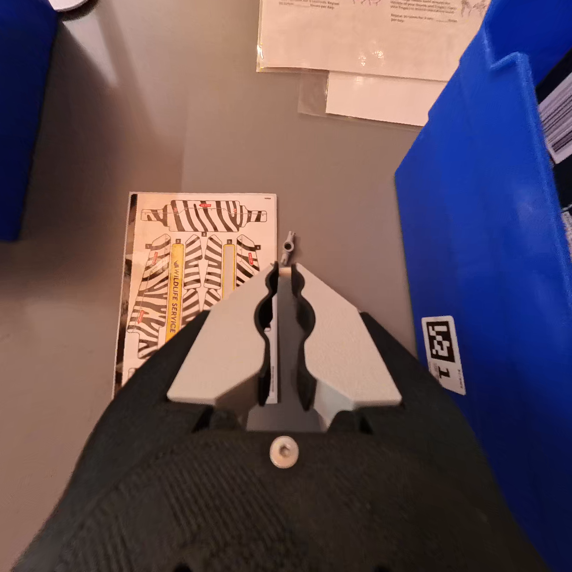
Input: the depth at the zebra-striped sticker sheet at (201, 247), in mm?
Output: 170 mm
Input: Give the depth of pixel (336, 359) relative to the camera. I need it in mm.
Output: 75 mm
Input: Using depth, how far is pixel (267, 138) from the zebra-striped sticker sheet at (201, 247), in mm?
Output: 100 mm
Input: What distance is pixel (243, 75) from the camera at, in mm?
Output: 193 mm
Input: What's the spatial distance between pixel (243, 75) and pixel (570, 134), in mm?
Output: 210 mm
